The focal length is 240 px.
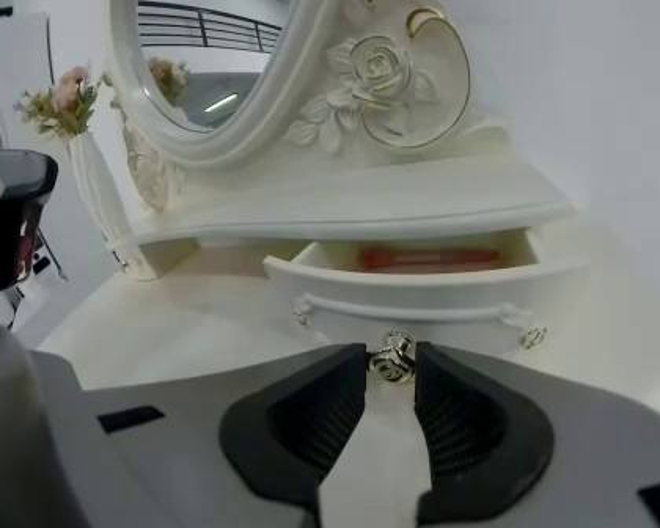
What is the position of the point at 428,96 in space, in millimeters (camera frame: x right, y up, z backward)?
(83, 152, -170)

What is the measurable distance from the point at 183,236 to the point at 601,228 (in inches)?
19.78

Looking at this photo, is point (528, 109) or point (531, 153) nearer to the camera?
point (528, 109)

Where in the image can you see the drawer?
[414, 278]

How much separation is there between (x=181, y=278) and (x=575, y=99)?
0.593 metres

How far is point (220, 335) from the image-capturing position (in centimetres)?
25.6

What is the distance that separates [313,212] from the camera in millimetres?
175

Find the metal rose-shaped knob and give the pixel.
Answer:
(392,362)

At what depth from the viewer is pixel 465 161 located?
0.613 feet

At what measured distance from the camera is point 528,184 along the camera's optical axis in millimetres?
112

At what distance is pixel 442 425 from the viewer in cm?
7.9

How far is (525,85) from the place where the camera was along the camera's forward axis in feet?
0.464

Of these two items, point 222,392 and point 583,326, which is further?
point 583,326

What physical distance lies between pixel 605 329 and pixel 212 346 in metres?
0.350

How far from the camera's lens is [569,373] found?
9.8 centimetres

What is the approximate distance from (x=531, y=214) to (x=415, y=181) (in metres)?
0.098

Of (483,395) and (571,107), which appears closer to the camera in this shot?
(483,395)

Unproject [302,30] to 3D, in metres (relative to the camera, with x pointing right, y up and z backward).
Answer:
(-0.041, 0.221, -0.171)

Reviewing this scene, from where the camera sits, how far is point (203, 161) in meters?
0.332
